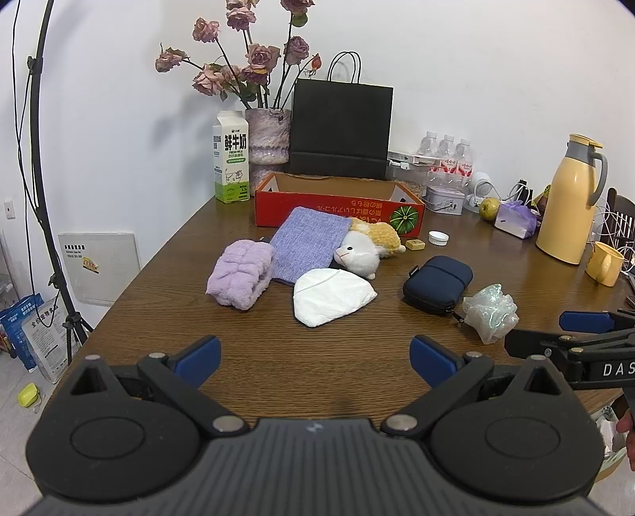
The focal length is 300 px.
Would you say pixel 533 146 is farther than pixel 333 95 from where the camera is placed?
Yes

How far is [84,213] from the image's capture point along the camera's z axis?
0.851 m

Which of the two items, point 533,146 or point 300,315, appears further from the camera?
point 533,146

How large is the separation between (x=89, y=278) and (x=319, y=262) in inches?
42.99

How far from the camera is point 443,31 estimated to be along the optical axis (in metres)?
0.645

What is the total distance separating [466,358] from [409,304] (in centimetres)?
26.6

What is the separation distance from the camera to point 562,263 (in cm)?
52.3

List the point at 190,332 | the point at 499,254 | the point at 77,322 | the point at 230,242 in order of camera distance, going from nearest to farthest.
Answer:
the point at 190,332, the point at 230,242, the point at 499,254, the point at 77,322

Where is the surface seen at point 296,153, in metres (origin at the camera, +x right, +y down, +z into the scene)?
(-0.049, -0.285, 0.721)

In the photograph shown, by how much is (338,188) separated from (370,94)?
0.867ft

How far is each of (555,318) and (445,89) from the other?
0.747 meters

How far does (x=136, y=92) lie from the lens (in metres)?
0.692

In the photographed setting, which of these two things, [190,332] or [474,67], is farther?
[474,67]

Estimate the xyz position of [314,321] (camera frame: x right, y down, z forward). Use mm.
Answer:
(-1, 59, 303)

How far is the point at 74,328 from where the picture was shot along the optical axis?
62.7 cm

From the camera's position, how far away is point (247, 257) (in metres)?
0.331

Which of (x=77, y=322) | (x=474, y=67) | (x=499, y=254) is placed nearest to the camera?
(x=499, y=254)

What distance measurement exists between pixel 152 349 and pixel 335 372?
0.583 ft

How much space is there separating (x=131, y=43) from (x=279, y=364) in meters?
1.041

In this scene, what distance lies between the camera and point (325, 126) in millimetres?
695

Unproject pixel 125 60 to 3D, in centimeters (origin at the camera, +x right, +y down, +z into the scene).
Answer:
(-61.7, -66.0, 63.4)

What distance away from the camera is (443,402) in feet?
0.218

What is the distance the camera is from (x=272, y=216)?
55.1 cm
